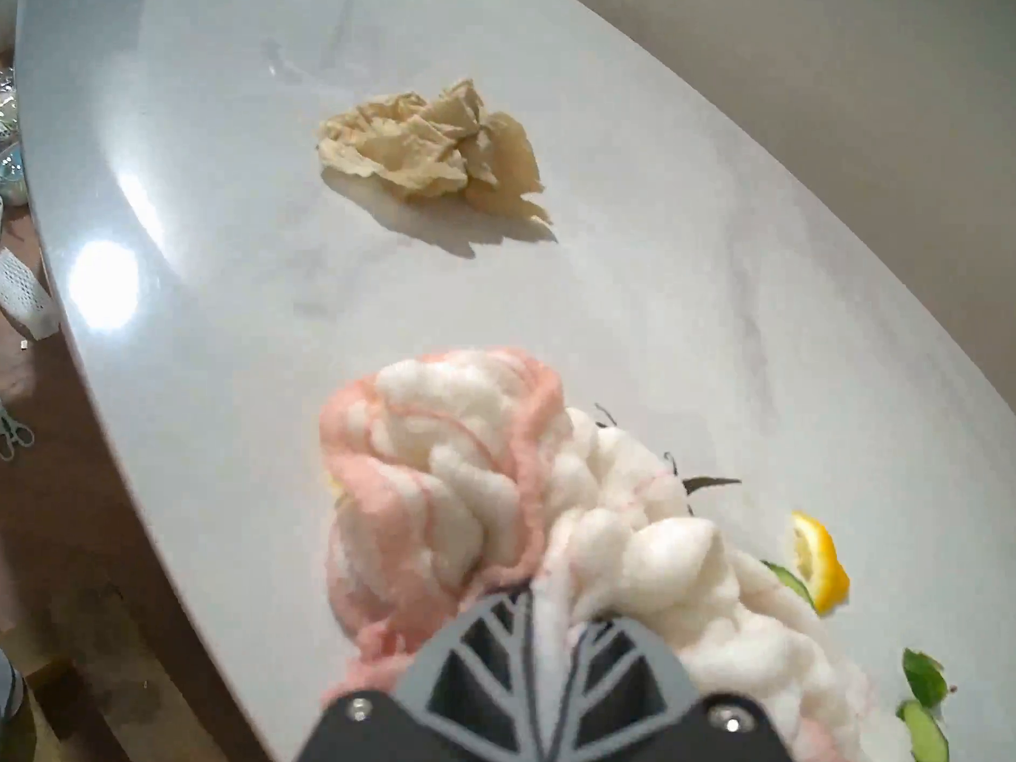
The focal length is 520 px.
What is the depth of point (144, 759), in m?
0.578
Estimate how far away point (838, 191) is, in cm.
81.1
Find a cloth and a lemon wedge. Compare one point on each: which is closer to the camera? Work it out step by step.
Cloth: pixel (505, 498), depth ≈ 10.0 cm
Lemon wedge: pixel (816, 557), depth ≈ 18.1 cm
Depths: 10.0 < 18.1
Closer to the camera: cloth
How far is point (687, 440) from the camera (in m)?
0.193
